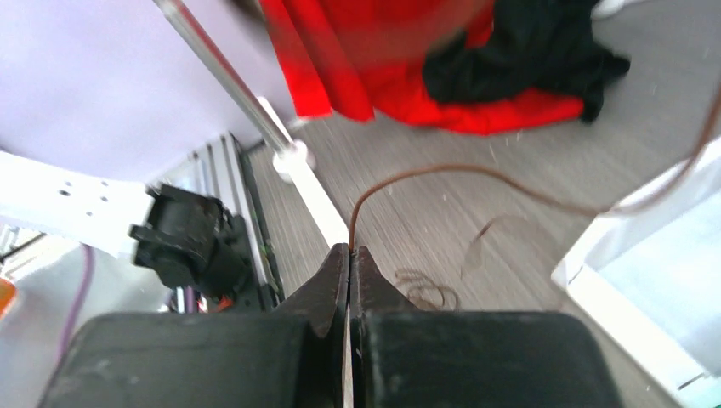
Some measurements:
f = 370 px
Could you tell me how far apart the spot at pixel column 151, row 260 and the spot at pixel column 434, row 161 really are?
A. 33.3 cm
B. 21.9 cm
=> A
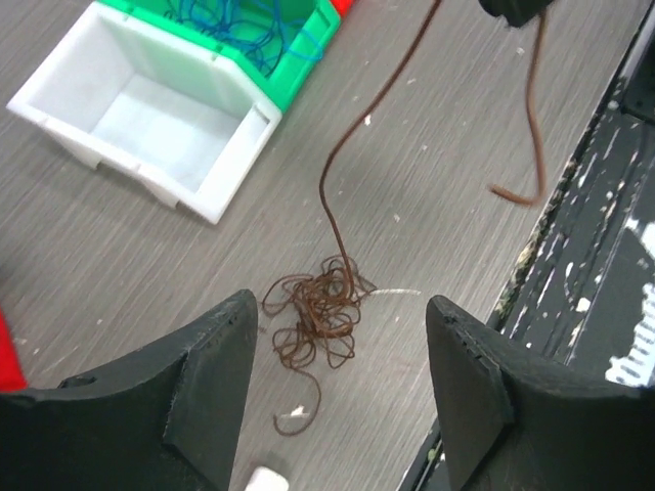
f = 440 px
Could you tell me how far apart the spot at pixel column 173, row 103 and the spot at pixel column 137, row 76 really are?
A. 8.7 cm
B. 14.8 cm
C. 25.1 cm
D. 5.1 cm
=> D
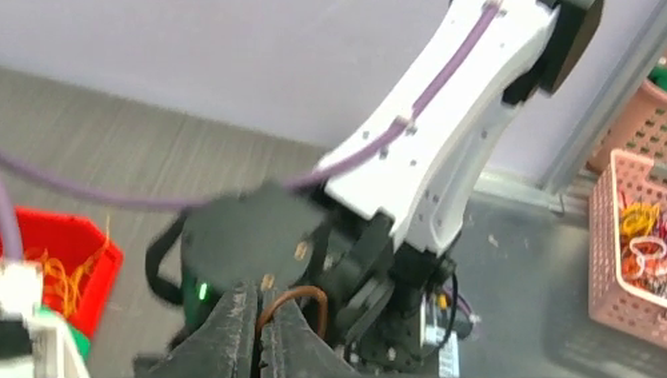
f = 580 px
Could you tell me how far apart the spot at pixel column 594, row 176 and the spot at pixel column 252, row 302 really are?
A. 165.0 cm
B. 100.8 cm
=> B
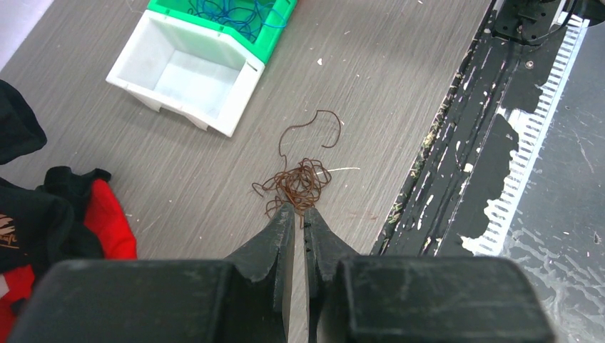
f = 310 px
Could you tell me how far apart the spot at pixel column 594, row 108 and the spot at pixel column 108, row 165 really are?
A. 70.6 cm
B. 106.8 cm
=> A
